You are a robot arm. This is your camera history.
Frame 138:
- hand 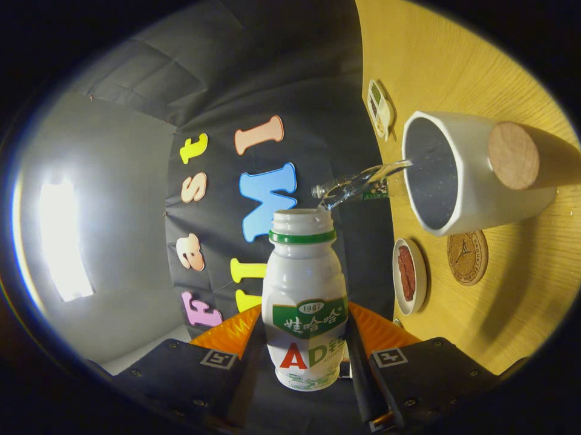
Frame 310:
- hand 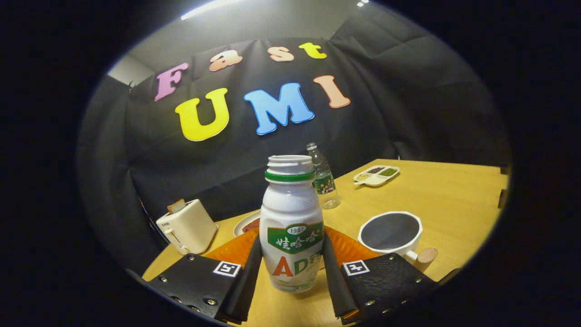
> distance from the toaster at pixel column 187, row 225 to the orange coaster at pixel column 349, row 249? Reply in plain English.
0.370 m
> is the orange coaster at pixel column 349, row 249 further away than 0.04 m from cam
yes
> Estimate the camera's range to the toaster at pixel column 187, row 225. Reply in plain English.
Depth: 0.271 m.
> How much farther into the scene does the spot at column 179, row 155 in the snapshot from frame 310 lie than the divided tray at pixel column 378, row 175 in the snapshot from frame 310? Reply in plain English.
0.107 m farther.
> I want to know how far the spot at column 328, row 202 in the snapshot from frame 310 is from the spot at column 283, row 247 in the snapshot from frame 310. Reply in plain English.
Roughly 0.309 m in a straight line.
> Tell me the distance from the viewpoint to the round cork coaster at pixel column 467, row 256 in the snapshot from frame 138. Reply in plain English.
Approximately 0.156 m.
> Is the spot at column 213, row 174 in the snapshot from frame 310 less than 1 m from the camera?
yes
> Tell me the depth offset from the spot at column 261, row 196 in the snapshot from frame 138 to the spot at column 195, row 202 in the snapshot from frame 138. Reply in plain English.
The spot at column 195, row 202 in the snapshot from frame 138 is 0.125 m farther back.
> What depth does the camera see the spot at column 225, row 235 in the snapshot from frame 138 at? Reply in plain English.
Somewhere near 0.854 m.
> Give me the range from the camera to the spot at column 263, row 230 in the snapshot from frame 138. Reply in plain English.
About 0.791 m from the camera.
